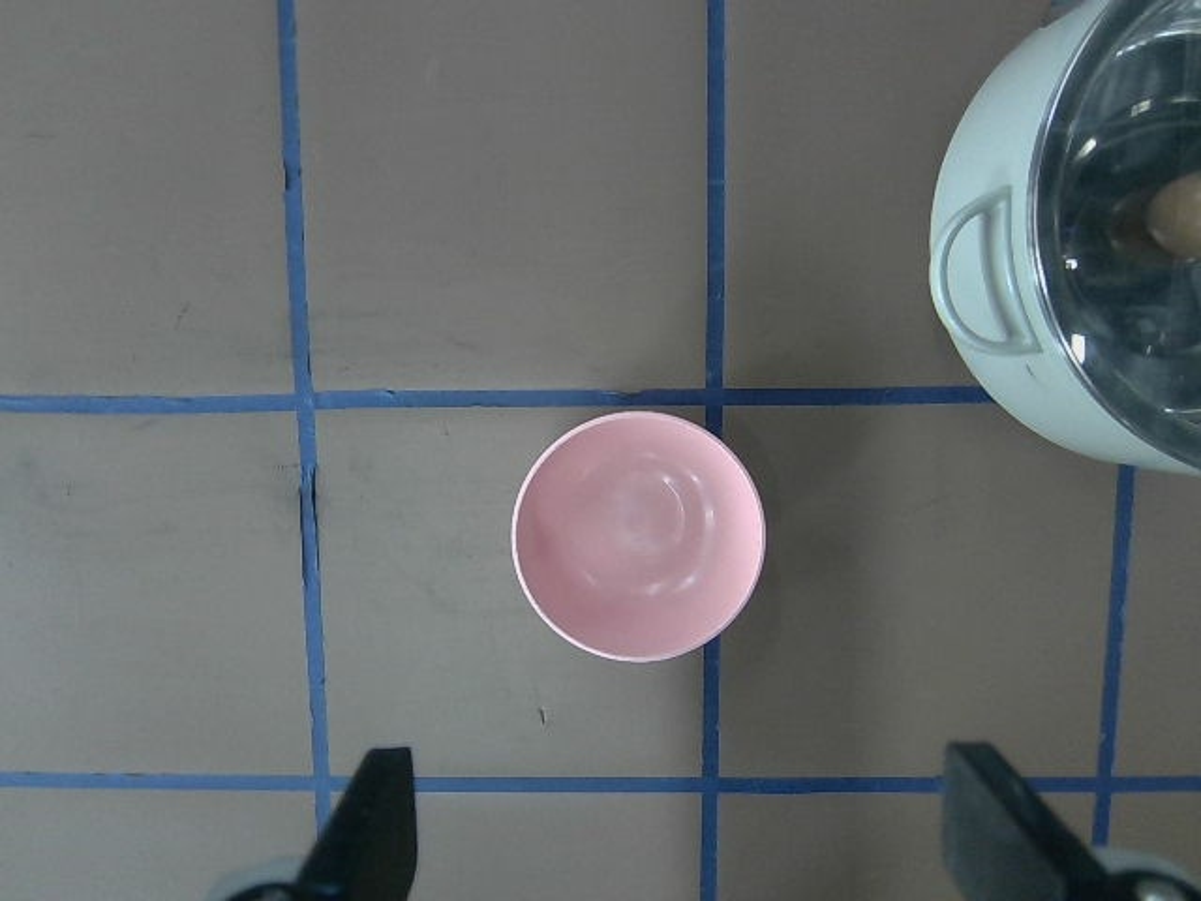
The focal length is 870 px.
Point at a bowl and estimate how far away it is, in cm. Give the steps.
Location: (640, 534)
Edge pixels: (513, 536), (764, 536)
Span in the image = 764 - 513 = 251 px
Physical span ≈ 13.4 cm
Distance from the camera = focal length · physical span / span in the image = 870 · 13.4 / 251 = 46.4 cm
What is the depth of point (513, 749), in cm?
53.5
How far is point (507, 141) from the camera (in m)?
0.491
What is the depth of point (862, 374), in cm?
50.2
